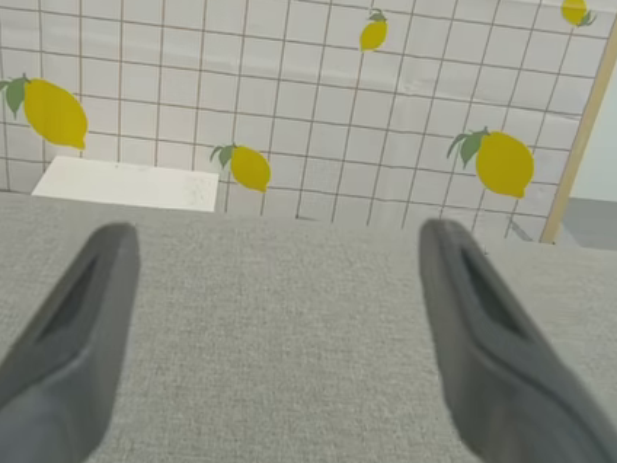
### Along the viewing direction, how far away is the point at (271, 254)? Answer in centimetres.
Its depth is about 38.6 centimetres.

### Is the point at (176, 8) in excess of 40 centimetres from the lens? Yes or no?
yes

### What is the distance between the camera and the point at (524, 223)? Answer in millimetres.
Depth: 978 millimetres.

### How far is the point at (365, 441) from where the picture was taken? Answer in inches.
Its depth is about 10.8 inches.

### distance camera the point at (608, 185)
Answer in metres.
Around 1.169 metres.

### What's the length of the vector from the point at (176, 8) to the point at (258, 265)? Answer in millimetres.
Somewhere around 537 millimetres.

